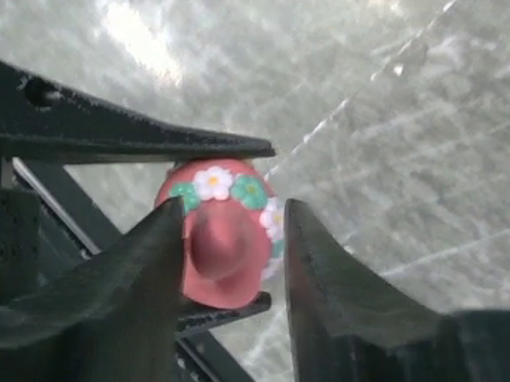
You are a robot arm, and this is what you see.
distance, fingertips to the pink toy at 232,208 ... 0.014 m
